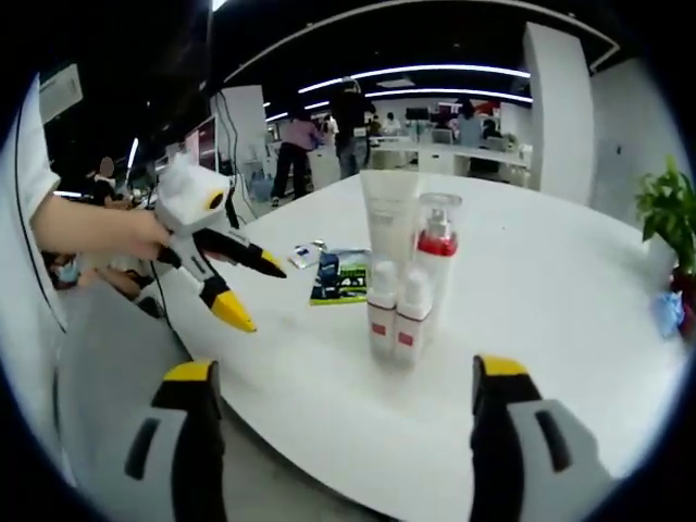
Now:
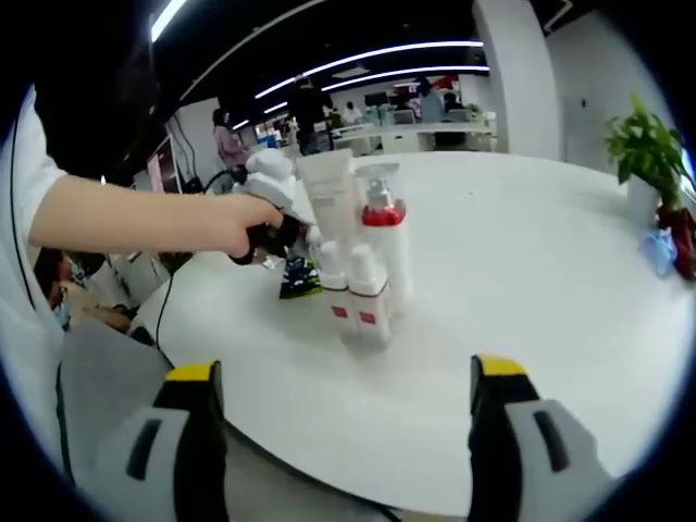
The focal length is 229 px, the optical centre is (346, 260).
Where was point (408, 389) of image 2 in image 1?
[427, 411]
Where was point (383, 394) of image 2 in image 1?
[403, 412]
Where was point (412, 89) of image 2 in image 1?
[454, 110]
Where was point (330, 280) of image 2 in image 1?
[377, 297]
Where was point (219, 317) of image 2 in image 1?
hidden
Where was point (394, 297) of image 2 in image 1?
[431, 322]
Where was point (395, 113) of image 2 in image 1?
[433, 131]
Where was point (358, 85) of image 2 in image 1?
[401, 96]
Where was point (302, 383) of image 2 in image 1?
[325, 391]
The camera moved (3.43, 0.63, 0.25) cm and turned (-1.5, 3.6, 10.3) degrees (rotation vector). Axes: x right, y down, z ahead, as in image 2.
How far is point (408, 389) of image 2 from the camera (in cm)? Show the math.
Same point in image 1: (427, 411)
Lens distortion: too large to triangulate
Depth ~ 18.0 cm
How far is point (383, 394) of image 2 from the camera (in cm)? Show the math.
Same point in image 1: (403, 412)
Lens distortion: too large to triangulate
Depth ~ 18.3 cm
